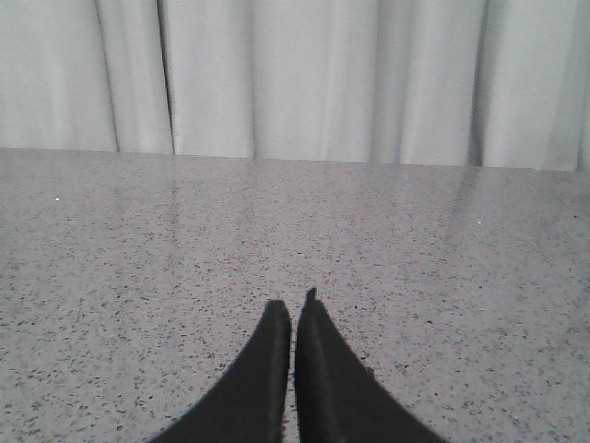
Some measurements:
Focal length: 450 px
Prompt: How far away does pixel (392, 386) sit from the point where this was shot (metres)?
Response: 0.233 metres

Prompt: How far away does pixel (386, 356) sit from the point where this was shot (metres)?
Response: 0.253 metres

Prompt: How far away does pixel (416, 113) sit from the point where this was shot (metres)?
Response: 0.604 metres

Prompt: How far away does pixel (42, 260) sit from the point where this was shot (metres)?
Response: 0.337 metres

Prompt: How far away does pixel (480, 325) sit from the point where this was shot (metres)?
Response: 0.285 metres

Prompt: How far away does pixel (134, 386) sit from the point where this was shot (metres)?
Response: 0.226 metres

